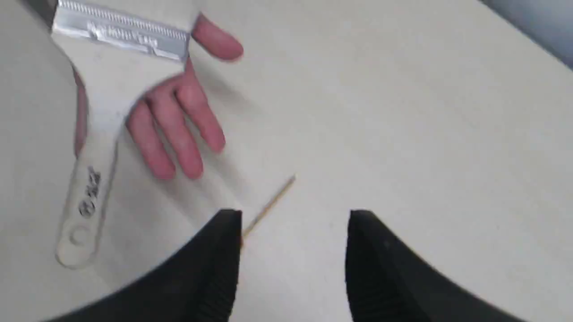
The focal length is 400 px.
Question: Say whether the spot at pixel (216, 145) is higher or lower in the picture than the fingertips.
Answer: higher

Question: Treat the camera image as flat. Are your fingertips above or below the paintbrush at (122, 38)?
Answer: below

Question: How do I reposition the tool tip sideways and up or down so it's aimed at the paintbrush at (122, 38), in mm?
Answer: left 99 mm; up 44 mm

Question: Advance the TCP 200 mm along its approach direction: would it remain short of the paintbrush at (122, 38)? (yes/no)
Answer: no

